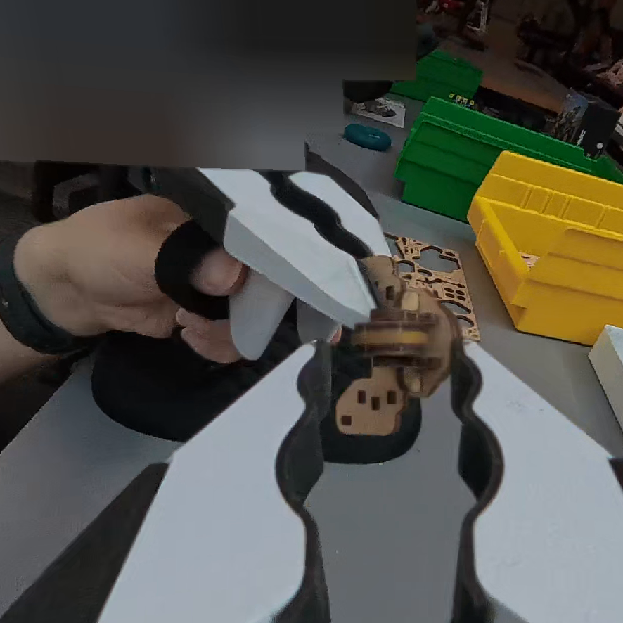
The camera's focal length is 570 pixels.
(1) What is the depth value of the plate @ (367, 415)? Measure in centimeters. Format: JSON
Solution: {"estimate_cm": 16.1}
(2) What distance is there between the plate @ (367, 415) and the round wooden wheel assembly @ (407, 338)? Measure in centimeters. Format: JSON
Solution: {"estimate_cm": 2.7}
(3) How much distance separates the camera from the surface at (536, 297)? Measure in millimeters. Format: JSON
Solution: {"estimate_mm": 458}
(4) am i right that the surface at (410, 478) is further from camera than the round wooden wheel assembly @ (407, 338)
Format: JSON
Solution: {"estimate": true}
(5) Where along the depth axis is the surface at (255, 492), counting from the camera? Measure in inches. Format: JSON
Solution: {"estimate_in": 3.4}
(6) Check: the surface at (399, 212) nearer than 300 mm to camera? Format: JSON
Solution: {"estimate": false}
